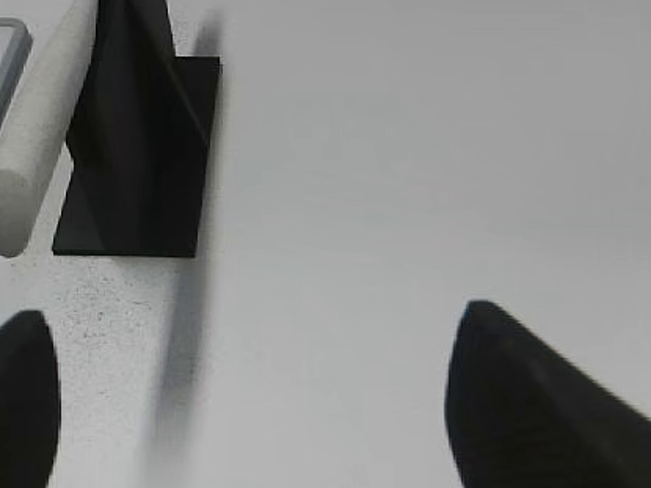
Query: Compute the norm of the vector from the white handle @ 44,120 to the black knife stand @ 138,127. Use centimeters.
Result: 12.5 centimeters
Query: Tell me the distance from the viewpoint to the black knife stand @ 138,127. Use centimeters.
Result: 39.1 centimeters
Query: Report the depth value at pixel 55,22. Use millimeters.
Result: 511 millimeters
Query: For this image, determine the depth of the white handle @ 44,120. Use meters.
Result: 0.266 meters
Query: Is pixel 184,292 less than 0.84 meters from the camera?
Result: yes
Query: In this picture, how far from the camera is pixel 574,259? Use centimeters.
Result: 41.3 centimeters
